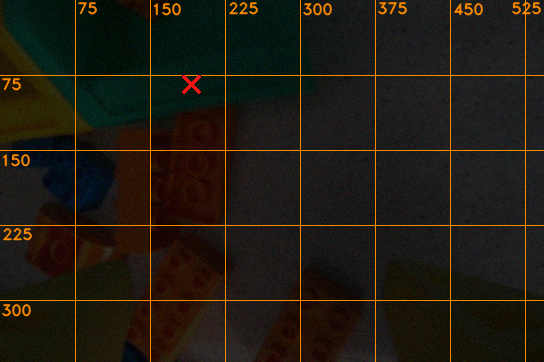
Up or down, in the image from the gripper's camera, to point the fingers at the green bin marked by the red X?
up
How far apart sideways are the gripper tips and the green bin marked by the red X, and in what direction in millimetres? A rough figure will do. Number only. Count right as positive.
-29
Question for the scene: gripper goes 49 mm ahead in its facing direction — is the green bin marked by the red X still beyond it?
Yes.
